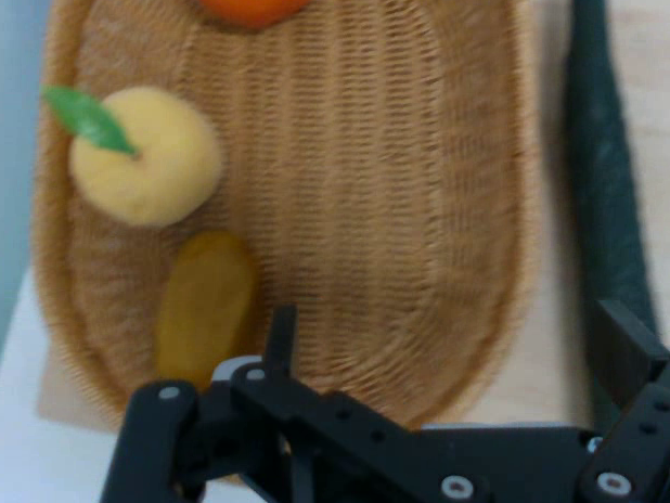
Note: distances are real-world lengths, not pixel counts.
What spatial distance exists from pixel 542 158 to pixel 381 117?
0.097m

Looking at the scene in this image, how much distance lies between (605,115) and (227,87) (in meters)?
0.225

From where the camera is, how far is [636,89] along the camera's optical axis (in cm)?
37.6

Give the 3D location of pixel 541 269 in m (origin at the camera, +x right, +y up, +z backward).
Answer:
(0.116, -0.010, -0.369)

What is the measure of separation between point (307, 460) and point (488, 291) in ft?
0.765

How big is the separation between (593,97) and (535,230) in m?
0.095

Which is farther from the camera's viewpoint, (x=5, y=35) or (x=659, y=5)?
(x=5, y=35)

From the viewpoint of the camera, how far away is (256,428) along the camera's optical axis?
13.2 centimetres

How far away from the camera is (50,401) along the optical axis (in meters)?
0.432

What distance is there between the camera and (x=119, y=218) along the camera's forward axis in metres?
0.357

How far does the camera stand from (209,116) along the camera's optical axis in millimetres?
416

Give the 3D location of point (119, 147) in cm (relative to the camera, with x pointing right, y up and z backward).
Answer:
(-11.3, 5.5, -34.7)

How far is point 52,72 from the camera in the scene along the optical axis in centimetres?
38.2

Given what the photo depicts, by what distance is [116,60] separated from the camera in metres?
0.409

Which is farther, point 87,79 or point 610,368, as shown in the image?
point 87,79

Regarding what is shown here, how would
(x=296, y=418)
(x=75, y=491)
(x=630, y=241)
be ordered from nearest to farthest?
(x=296, y=418), (x=630, y=241), (x=75, y=491)

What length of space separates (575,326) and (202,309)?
205 millimetres

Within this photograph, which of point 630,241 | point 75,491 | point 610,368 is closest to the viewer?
point 610,368

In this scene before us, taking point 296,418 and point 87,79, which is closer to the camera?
point 296,418

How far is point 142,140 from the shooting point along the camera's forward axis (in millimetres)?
350

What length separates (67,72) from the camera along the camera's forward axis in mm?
390

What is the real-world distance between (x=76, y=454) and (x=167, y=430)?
0.347m

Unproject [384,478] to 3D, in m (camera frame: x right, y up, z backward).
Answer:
(0.007, -0.034, -0.100)
